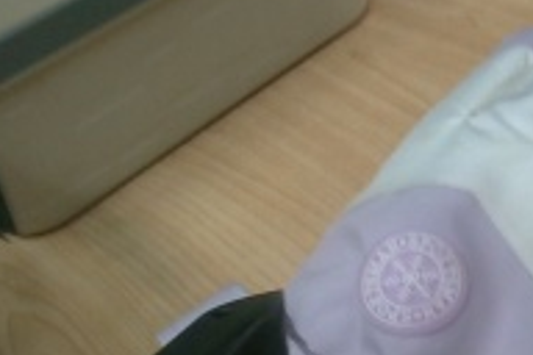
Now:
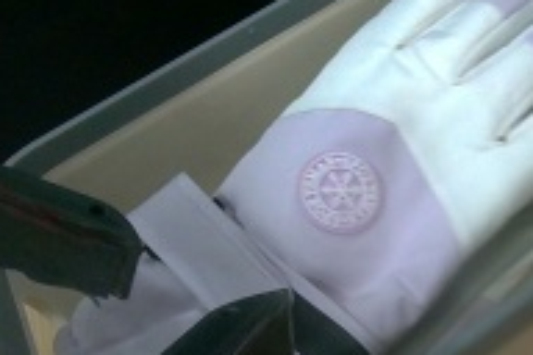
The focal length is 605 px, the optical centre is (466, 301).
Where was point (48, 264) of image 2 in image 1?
moved
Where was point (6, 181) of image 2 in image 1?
moved
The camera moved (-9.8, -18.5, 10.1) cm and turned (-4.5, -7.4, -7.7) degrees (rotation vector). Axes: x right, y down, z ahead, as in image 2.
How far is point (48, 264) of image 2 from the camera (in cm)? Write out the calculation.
In image 1: it moved, so can't triangulate
Estimated depth ≈ 12.4 cm
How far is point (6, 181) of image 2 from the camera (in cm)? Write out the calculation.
In image 1: it moved, so can't triangulate
Estimated depth ≈ 11.3 cm
